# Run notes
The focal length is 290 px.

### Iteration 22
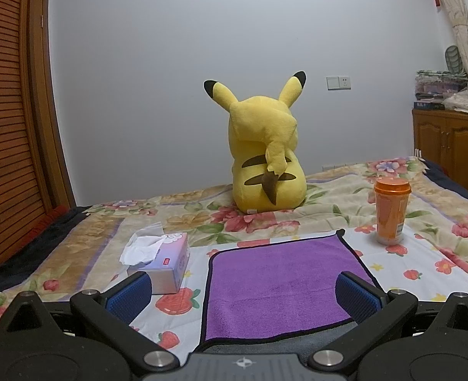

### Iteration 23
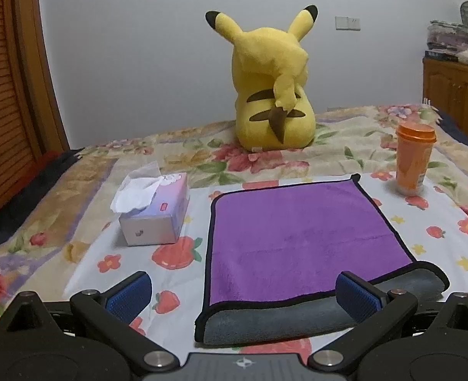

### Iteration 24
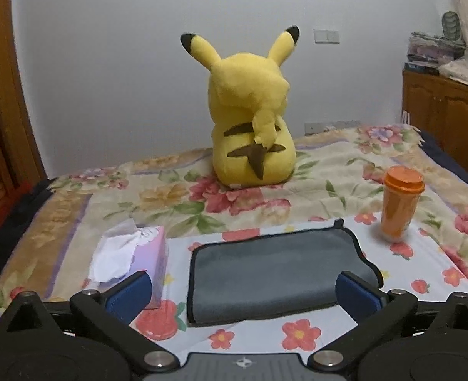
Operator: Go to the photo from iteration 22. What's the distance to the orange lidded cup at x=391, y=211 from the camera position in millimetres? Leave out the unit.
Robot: 526
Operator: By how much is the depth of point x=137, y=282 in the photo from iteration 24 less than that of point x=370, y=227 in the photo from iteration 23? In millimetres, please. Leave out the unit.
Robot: 299
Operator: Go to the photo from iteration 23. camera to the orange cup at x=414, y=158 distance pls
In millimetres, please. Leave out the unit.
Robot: 457
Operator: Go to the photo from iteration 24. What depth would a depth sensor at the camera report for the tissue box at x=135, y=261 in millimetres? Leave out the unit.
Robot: 433
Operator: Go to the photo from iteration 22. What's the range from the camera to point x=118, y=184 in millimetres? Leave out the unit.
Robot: 1945
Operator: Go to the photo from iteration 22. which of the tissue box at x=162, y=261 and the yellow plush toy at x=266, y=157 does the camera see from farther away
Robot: yellow plush toy
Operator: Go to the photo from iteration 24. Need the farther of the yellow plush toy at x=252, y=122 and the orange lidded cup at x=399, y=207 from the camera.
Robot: yellow plush toy
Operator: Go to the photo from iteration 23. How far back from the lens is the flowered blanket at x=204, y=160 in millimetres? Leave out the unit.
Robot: 829
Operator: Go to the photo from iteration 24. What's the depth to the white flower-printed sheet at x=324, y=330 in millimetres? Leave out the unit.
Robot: 353
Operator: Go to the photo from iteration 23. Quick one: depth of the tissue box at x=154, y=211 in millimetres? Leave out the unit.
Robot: 441
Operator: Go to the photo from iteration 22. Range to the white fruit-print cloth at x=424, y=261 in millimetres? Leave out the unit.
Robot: 464
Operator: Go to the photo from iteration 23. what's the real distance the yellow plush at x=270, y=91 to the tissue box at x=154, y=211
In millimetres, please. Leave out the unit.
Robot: 495
